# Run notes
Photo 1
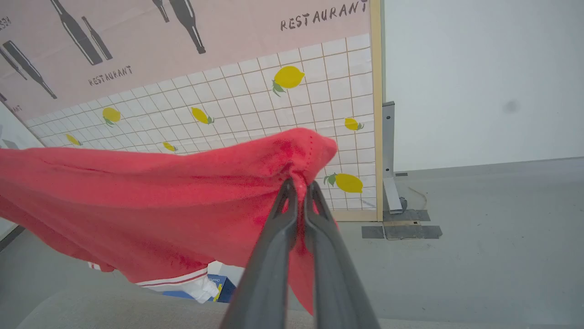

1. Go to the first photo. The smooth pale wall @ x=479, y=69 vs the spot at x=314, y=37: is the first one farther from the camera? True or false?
true
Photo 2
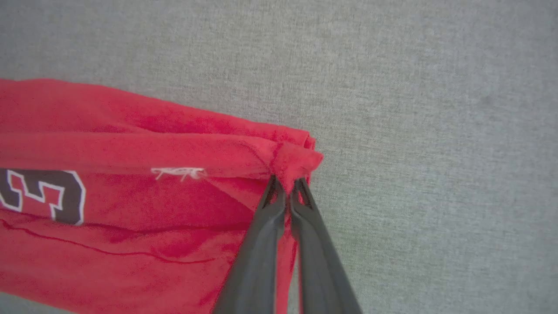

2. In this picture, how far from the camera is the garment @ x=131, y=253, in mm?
~126 mm
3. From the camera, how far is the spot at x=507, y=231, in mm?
~121 mm
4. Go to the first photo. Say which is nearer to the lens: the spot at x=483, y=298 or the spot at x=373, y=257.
the spot at x=483, y=298
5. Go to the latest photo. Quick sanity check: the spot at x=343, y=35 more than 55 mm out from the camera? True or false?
true
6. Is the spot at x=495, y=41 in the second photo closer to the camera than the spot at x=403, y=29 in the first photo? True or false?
true
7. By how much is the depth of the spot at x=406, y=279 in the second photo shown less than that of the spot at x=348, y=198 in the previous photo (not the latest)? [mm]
632 mm
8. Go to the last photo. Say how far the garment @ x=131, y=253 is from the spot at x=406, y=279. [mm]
~164 mm
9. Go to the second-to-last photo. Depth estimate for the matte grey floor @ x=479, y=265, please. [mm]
~618 mm
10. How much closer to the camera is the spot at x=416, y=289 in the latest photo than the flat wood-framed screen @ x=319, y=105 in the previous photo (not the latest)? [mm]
435 mm
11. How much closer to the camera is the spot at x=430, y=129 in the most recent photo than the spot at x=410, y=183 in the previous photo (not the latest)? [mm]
770 mm
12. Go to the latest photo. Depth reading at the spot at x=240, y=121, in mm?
~127 mm
